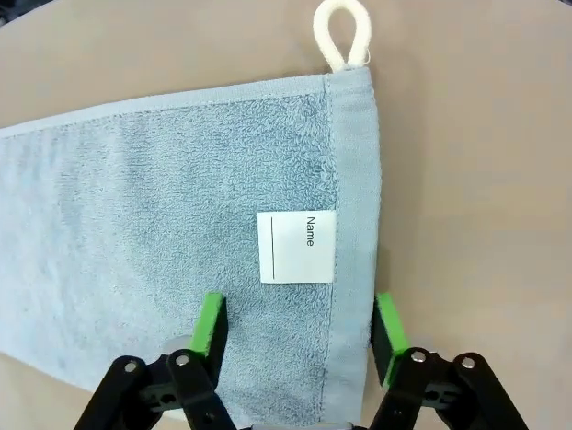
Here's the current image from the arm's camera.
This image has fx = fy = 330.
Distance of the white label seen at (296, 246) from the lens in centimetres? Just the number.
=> 14.1
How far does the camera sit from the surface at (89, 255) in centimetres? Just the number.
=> 16.8
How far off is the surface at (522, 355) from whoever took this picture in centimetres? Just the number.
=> 14.2
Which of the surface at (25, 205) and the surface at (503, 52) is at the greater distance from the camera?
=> surface at (25, 205)
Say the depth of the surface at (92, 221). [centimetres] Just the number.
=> 16.3
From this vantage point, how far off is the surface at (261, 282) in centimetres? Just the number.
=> 14.8
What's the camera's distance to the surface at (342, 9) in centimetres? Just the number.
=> 12.7
